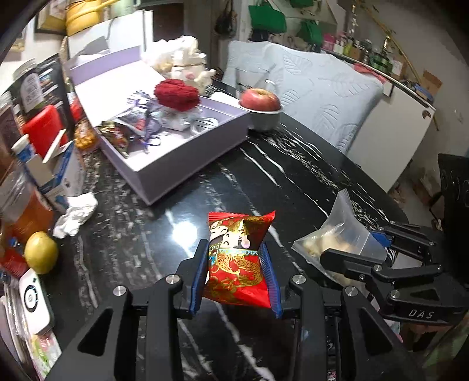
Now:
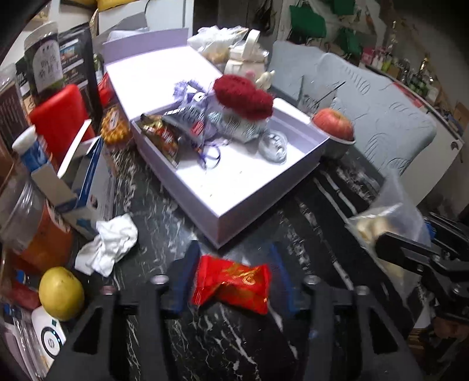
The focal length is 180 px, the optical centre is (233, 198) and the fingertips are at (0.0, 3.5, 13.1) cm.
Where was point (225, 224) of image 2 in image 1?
[149, 182]
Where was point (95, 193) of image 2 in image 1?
[68, 178]
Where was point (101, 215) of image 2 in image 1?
[72, 193]
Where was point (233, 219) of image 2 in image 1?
[156, 179]
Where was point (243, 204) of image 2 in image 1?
[161, 165]
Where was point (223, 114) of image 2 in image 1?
[163, 111]
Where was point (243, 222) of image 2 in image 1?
[169, 183]
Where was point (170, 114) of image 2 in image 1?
[119, 116]
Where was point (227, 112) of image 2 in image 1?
[166, 109]
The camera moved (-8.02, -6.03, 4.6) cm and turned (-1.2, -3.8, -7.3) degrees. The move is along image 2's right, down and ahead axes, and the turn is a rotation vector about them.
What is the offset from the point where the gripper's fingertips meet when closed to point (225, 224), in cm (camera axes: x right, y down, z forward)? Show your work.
Same point in image 1: (149, 182)
Lens distortion: too large to triangulate
Depth ≈ 15.5 cm
Right of the camera = (x − centre x) × depth / focal length = (225 − 233) × 15.5 / 180 = -0.7 cm
Down from the camera = (y − centre y) × depth / focal length = (224 − 198) × 15.5 / 180 = 2.2 cm
Offset = (right, down, depth) − fingertips = (-0.7, 2.2, 15.5) − (0.0, 3.5, 13.1) = (-0.7, -1.3, 2.4) cm
If I closed now, would that point be between the fingertips? no
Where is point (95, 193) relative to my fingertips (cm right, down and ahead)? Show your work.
Same point in image 1: (68, 178)
Lens distortion: too large to triangulate
Depth ≈ 15.4 cm
Right of the camera ≈ -15.0 cm
Down from the camera ≈ -0.5 cm
Offset = (right, down, depth) − fingertips = (-15.0, -0.5, 15.4) − (0.0, 3.5, 13.1) = (-15.0, -4.0, 2.3) cm
If I closed now, would that point be between the fingertips? no
